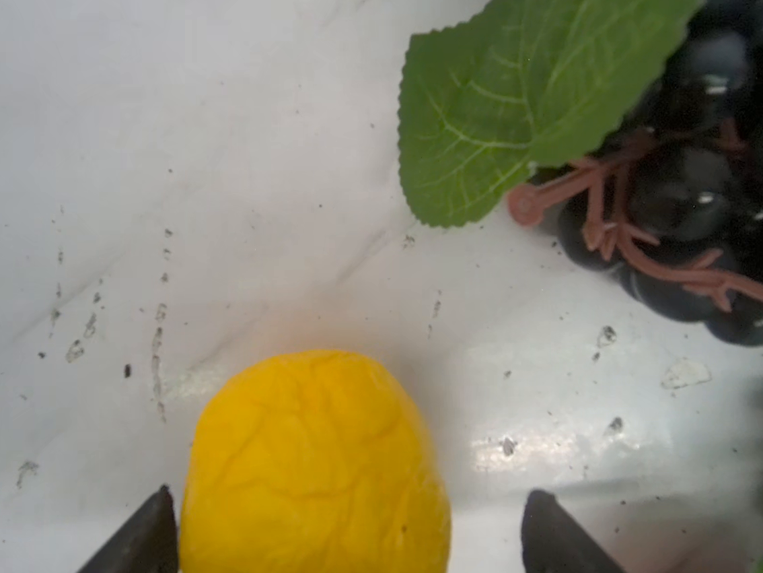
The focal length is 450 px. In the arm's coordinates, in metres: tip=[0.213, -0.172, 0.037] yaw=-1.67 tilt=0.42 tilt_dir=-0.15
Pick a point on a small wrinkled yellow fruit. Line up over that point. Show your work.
Small wrinkled yellow fruit: at (314, 537)
Going straight down, the gripper lands at: (351, 518)
Gap right in the picture ≈ -0.007 m
Gap up in the picture ≈ 0.008 m (measured in the arm's xy plane; from this camera angle, the point appears below the landing spot)
Picture right, in the arm's axes = (cos(yaw), sin(yaw)) = (cos(-1.67), sin(-1.67)) = (-0.099, -0.995)
Picture up, in the arm's axes = (-sin(yaw), cos(yaw)) = (0.995, -0.099)
Move = gap right · picture right + gap up · picture up = -0.007 · (-0.099, -0.995) + 0.008 · (0.995, -0.099) = (0.009, 0.006) m
New position = tip + move = (0.213, -0.172) + (0.009, 0.006) = (0.222, -0.166) m
Length of the move = √(0.009² + 0.006²) = 0.011 m
Lined up already (within 0.02 m)? 0.011 < 0.02, so yes
